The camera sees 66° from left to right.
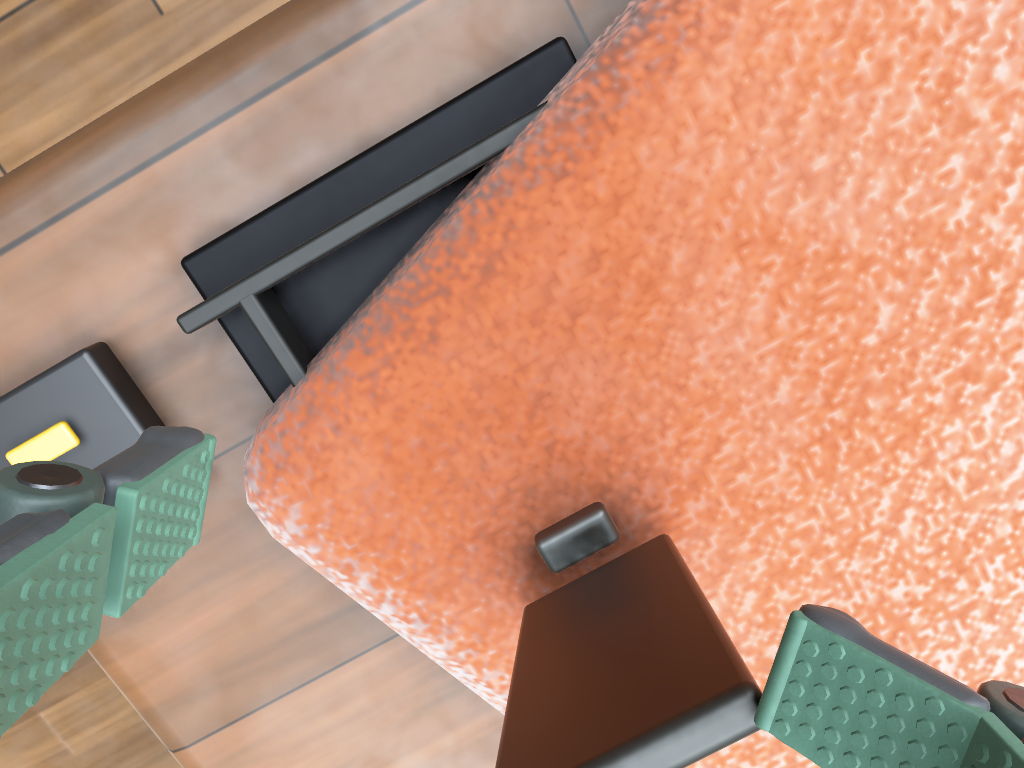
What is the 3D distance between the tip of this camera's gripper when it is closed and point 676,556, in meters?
0.105

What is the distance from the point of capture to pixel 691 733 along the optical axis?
0.505 ft

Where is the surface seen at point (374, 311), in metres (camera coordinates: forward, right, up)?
(0.291, -0.051, 0.027)

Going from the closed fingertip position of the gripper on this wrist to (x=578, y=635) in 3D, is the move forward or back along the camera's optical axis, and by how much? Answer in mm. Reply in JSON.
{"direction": "forward", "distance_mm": 66}

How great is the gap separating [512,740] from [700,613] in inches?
2.20

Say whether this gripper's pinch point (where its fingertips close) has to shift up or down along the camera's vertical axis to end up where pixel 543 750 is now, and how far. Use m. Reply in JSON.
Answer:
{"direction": "down", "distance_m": 0.043}

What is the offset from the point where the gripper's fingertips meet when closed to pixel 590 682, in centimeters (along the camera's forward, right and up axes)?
(2.8, 1.8, -3.6)

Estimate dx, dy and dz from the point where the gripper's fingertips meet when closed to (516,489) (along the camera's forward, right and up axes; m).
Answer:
(0.128, 0.000, -0.002)

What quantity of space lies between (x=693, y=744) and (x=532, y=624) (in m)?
0.117

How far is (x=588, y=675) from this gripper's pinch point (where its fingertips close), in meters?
0.052

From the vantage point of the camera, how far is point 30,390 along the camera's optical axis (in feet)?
1.067

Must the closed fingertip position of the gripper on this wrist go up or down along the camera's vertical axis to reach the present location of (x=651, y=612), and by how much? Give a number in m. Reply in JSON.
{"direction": "down", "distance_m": 0.026}

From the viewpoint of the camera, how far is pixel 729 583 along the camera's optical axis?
0.308m

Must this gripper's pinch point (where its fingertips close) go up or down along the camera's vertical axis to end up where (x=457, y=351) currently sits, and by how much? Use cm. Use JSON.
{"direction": "up", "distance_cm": 4.9}

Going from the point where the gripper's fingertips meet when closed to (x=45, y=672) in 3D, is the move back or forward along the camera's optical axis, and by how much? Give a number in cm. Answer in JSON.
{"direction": "back", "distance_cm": 5.4}

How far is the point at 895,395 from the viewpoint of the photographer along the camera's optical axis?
0.293 metres

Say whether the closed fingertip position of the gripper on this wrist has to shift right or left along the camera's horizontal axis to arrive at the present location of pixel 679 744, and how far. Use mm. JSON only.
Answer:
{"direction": "right", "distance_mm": 32}

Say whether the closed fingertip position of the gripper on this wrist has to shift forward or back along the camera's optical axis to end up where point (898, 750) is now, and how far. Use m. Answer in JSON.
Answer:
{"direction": "back", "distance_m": 0.033}

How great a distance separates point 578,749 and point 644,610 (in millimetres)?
64

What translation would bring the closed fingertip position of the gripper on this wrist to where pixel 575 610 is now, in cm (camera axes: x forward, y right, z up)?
(9.0, 1.9, -3.6)
